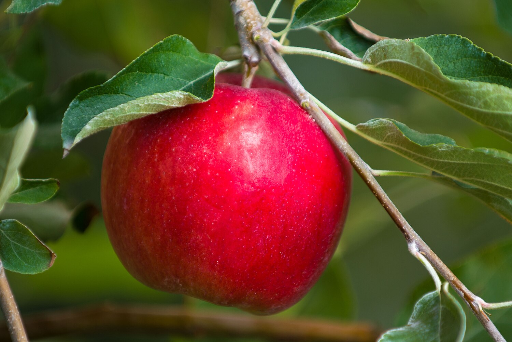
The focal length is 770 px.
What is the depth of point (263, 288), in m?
0.245
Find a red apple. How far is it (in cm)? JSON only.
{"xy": [226, 198], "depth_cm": 23.2}
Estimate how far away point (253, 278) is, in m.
0.242
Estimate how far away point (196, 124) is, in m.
0.236
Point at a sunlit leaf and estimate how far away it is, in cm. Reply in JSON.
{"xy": [143, 89], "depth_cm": 23.6}
